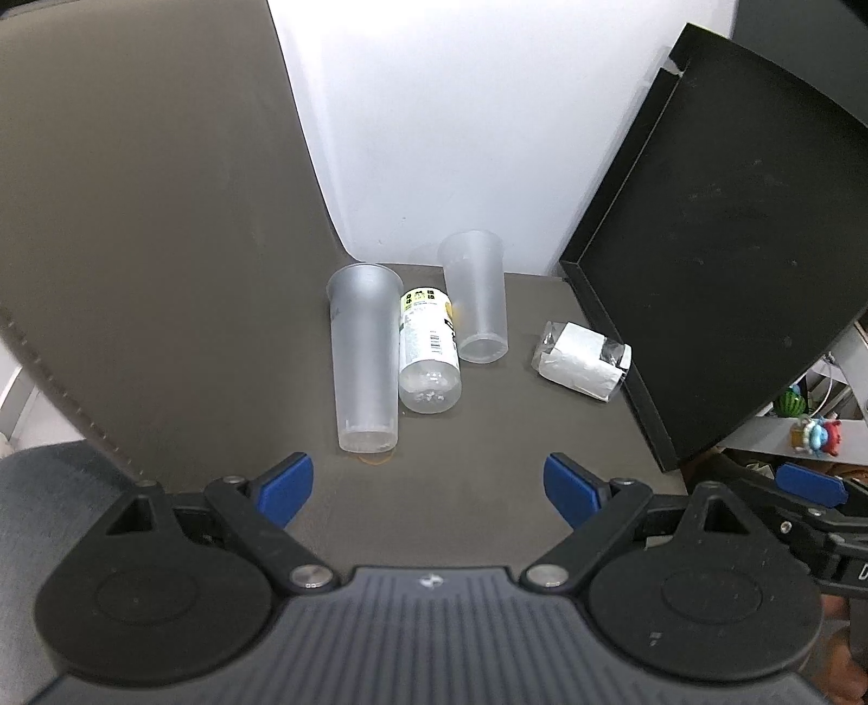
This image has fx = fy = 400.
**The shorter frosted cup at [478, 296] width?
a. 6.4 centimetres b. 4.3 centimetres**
a.

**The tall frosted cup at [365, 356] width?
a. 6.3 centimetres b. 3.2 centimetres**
a.

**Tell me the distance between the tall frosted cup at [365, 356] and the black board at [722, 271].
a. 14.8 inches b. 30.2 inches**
a.

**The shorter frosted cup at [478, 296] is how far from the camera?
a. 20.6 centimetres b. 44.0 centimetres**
b.

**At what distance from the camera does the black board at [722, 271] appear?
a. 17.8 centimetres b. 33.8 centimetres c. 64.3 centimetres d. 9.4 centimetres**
b.

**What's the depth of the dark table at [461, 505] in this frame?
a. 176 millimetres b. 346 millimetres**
b.

